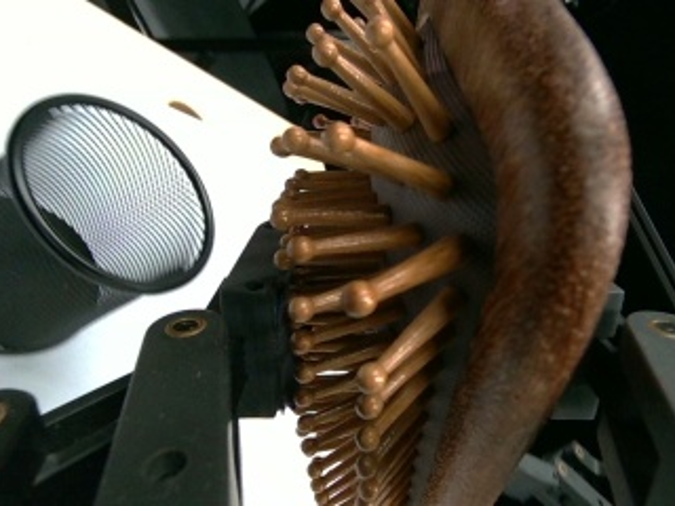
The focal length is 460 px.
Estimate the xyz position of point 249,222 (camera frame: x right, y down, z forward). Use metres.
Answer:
(-0.079, -0.028, 0.423)

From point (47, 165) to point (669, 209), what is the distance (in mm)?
1299

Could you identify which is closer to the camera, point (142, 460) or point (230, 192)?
point (142, 460)

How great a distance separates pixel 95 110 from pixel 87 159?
1.11 inches

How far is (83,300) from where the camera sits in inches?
7.58

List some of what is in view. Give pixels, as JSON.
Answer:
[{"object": "bristles", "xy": [365, 262]}]

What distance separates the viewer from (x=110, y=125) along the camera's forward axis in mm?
211

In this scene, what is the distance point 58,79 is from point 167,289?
210 mm

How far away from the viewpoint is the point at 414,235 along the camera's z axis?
79mm

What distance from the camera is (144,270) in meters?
0.23

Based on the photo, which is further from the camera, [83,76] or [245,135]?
[245,135]

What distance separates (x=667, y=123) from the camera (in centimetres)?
107.9

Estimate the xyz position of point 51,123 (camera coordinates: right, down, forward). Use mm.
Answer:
(-112, -51, 187)

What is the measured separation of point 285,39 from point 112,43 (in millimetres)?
340

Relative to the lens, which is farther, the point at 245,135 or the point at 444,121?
the point at 245,135

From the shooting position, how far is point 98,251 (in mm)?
260

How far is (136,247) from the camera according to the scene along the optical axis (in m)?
0.24

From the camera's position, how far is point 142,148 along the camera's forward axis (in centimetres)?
22.6
